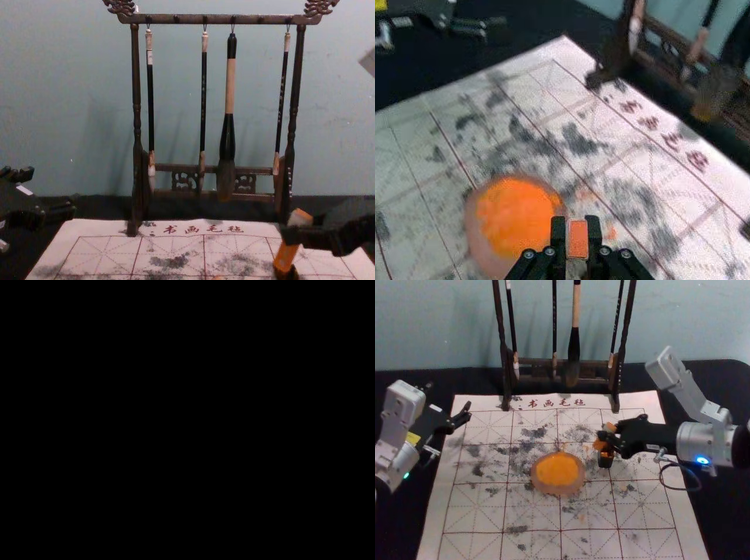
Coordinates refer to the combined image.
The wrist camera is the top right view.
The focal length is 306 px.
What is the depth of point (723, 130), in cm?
36.7
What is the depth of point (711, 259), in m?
0.27
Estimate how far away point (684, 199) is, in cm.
30.6
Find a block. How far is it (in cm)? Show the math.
Pixel: (578, 239)
Endpoints: (578, 219), (578, 257)
Size in pixels = 257 - 219 = 38 px
Physical size: about 1.8 cm
Depth = focal length * physical size / size in pixels = 306 * 1.8 / 38 = 14.5 cm
